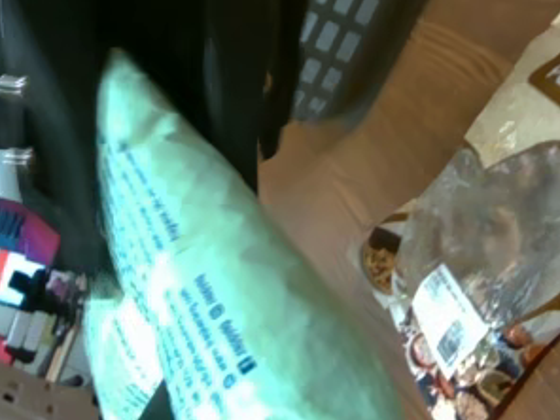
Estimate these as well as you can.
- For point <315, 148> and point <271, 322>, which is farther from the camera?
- Between point <315, 148> and point <271, 322>, the one lying at greater depth is point <315, 148>.
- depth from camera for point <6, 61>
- The range from the camera to point <6, 61> is 14.1 cm.
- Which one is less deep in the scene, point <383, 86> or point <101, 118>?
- Point <383, 86> and point <101, 118> differ in depth, and the closer of them is point <101, 118>.
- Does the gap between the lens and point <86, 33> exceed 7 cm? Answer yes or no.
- yes
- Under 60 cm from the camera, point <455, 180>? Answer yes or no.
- yes
